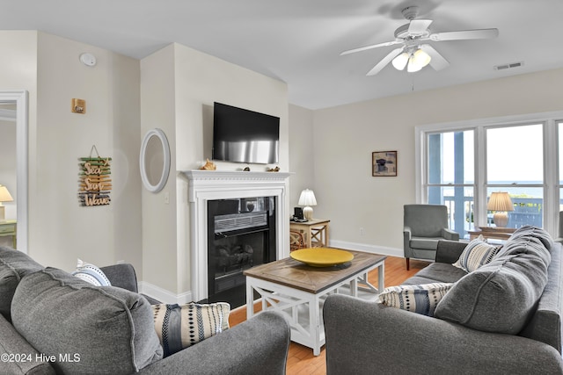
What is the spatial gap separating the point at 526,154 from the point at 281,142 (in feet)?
10.9

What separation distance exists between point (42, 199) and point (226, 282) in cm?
198

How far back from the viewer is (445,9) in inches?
97.8

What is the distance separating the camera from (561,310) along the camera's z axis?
1242mm

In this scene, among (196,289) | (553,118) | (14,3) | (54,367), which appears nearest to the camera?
(54,367)

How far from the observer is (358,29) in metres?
2.82

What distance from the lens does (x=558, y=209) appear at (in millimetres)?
3979

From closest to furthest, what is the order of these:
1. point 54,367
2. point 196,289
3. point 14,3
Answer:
point 54,367, point 14,3, point 196,289

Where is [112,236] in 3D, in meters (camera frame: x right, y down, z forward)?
(-1.79, 0.52, 3.26)

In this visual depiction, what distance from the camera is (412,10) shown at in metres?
2.45

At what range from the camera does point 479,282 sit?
4.01ft

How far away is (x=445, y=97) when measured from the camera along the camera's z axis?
4.64 meters

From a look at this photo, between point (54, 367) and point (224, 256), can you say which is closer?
point (54, 367)

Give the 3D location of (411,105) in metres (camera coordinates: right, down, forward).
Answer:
(2.08, -1.31, 4.96)

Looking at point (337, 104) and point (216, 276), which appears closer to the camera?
point (216, 276)

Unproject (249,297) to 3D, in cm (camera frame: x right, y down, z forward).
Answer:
(-26, 90, 252)

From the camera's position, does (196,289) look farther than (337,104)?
No

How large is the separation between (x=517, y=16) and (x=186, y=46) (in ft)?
9.89

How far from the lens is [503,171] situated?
432cm

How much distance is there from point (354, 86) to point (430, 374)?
4016 millimetres

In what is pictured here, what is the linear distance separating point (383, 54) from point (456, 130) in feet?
6.74

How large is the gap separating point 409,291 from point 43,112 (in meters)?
3.31

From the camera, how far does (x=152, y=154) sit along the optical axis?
3350mm
